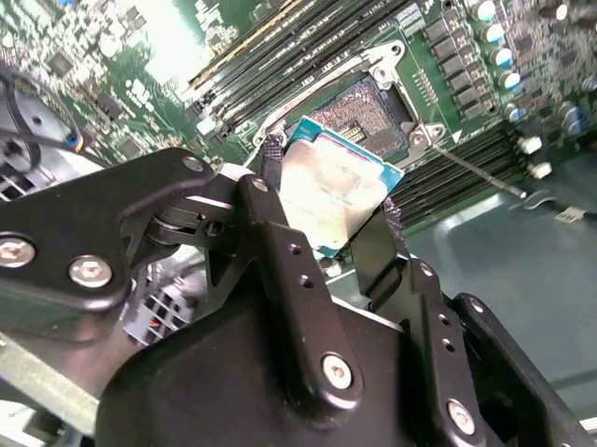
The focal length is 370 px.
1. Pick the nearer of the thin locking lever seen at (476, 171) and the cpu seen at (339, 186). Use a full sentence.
From the camera's viewpoint, the closer of the thin locking lever seen at (476, 171) and the cpu seen at (339, 186) is the cpu.
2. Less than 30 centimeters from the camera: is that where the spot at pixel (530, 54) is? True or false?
True
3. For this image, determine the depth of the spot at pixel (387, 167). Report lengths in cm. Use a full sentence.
Relative to the camera, the spot at pixel (387, 167) sits at a depth of 14.0 centimeters.
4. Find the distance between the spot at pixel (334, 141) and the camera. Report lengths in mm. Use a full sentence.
The spot at pixel (334, 141) appears at a camera distance of 135 millimeters.
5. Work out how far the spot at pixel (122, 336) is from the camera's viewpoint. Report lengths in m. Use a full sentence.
The estimated depth of the spot at pixel (122, 336) from the camera is 0.065 meters.
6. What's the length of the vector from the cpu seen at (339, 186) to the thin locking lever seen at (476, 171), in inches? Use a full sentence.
The estimated distance from the thin locking lever seen at (476, 171) to the cpu seen at (339, 186) is 5.5 inches.
